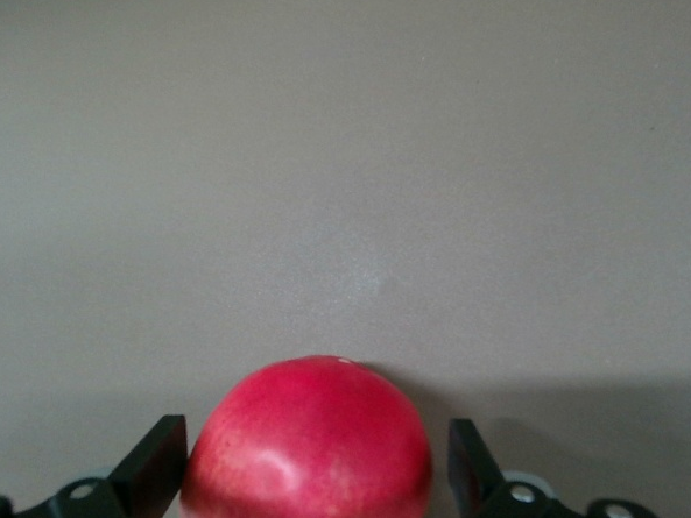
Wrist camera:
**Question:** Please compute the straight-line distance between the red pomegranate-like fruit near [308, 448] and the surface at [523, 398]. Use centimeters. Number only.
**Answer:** 8.9

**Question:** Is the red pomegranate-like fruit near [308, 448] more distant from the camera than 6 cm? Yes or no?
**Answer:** Yes

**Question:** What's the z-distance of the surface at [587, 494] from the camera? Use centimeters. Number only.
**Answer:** 15.4

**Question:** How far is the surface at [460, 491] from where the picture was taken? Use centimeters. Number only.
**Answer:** 13.0

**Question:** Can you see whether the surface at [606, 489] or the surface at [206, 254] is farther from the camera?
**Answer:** surface at [206, 254]

